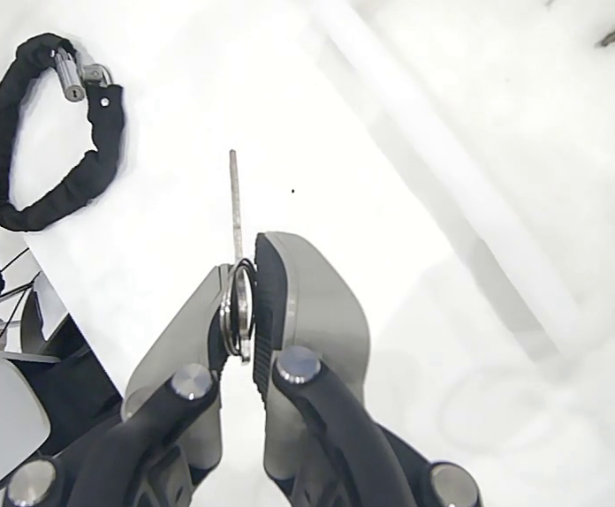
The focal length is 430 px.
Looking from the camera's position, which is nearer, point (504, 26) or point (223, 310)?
point (223, 310)

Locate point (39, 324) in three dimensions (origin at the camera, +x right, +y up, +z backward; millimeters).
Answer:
(-632, -168, -909)

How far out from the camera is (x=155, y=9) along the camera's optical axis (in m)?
0.343

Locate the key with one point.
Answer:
(235,206)

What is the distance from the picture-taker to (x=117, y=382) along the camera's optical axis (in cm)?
44.5

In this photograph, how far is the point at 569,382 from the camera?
281 mm

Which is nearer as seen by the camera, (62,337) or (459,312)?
(459,312)

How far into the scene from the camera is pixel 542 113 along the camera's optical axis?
25.0cm

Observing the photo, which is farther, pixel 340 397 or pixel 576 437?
pixel 576 437

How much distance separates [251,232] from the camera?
34.9 centimetres

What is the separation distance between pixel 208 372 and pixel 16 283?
120.4 cm

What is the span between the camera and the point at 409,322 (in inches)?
12.34

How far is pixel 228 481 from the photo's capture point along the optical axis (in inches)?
16.17

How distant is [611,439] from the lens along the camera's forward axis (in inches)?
10.90

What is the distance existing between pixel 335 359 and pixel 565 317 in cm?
20.0

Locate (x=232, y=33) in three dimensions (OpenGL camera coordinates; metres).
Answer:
(-0.059, 0.170, -0.322)

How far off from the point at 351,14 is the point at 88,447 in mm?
254
